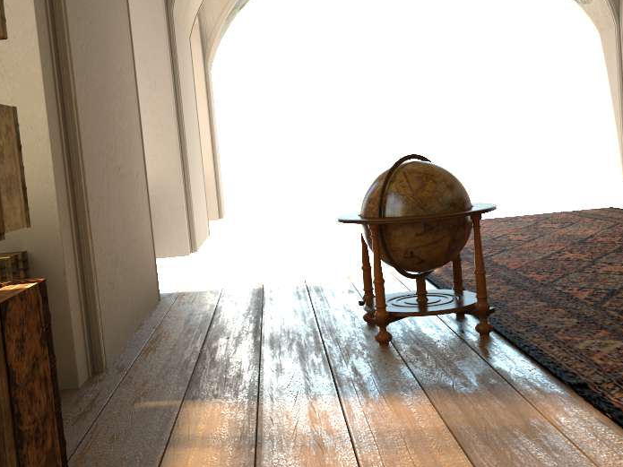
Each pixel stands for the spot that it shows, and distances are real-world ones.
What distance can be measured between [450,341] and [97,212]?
2973 mm

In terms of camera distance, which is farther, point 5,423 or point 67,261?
point 67,261

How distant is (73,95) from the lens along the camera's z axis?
593 centimetres

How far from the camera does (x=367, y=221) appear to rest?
6090 mm

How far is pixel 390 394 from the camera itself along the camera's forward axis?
4.96 meters

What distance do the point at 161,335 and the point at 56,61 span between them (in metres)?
2.67

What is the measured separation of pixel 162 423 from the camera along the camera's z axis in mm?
4725

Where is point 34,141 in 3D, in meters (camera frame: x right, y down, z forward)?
(-1.95, -0.65, 5.49)

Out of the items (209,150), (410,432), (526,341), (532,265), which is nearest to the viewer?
(410,432)

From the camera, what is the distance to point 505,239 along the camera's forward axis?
11732 millimetres

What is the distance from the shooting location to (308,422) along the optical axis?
4546 mm

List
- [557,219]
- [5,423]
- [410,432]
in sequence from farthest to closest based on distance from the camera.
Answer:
1. [557,219]
2. [410,432]
3. [5,423]

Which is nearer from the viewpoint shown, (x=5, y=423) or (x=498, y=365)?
(x=5, y=423)

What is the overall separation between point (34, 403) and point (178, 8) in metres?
13.5

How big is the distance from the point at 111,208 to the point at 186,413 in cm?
265

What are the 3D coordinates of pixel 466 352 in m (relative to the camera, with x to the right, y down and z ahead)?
(1.11, 0.85, 5.79)

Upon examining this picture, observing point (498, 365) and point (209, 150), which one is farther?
point (209, 150)

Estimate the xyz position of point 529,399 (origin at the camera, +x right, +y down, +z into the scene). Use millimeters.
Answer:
(1248, 953, 4661)

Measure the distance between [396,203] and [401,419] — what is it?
209 cm

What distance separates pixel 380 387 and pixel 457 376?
0.51 meters

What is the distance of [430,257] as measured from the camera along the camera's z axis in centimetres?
625

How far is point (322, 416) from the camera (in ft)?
15.2

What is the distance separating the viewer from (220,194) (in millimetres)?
22048
